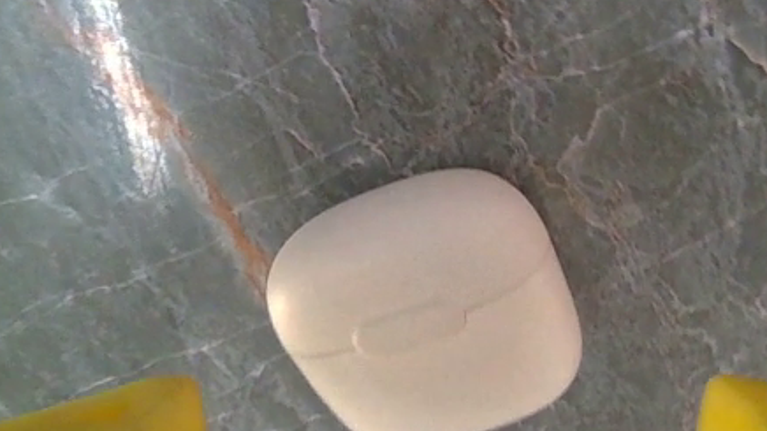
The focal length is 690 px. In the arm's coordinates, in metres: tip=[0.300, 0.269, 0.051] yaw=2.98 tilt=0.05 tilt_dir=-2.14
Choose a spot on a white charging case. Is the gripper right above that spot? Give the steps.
White charging case: at (424, 314)
Going straight down, the gripper lands at: (449, 359)
Offset right in the image ~ -0.004 m
Offset up in the image ~ 0.010 m
Image right, in the arm's axes = (cos(yaw), sin(yaw)) = (cos(2.98), sin(2.98)) = (-0.987, 0.161)
Image up, in the arm's axes = (-sin(yaw), cos(yaw)) = (-0.161, -0.987)
Move = offset right * image right + offset up * image up = -0.004 * (-0.987, 0.161) + 0.010 * (-0.161, -0.987) = (0.002, -0.011) m
Goal = tip + move = (0.300, 0.269) + (0.002, -0.011) = (0.302, 0.258) m
Length of the move = sqrt(0.002**2 + (-0.011)**2) = 0.011 m
Lined up (within 0.02 m)? 0.011 < 0.02, so yes
